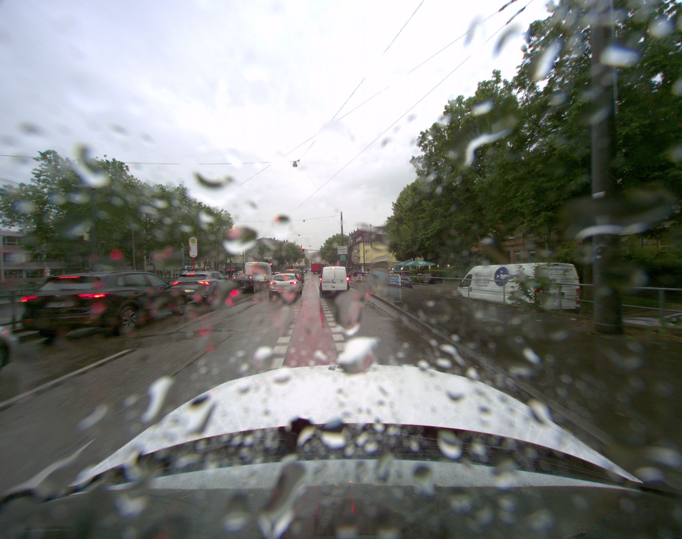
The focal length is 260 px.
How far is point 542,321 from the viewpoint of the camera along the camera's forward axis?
6.56m

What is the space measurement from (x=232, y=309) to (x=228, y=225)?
67.7 metres

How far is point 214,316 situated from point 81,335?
325 centimetres

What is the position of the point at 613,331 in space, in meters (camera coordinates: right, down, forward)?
(5.27, 1.23, 5.02)

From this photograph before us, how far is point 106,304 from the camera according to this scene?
6.11 metres

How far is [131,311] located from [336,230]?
39.5 m

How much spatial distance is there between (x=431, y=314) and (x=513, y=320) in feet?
7.70

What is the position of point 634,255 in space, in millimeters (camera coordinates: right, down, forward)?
(18784, -796, 16608)

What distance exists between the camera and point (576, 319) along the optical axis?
247 inches

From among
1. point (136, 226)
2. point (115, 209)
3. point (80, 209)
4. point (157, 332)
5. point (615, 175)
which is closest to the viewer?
point (615, 175)

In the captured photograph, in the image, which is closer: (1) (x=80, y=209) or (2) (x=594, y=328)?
(2) (x=594, y=328)

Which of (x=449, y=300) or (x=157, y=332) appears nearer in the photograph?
(x=157, y=332)

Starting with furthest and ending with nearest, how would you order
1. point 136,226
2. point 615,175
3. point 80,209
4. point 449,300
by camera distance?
point 136,226 > point 80,209 > point 449,300 > point 615,175

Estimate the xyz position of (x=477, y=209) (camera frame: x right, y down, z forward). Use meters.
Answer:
(11.31, -4.92, 21.89)

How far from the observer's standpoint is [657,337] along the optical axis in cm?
472

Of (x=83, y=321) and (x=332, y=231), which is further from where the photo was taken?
(x=332, y=231)

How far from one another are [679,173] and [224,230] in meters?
75.7

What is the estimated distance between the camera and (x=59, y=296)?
584 cm

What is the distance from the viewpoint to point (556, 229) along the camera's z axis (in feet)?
42.2

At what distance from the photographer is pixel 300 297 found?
1519cm

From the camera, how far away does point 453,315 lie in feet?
24.9

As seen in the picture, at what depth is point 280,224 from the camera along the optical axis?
47.4 m

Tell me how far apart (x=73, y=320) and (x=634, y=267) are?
1095 inches
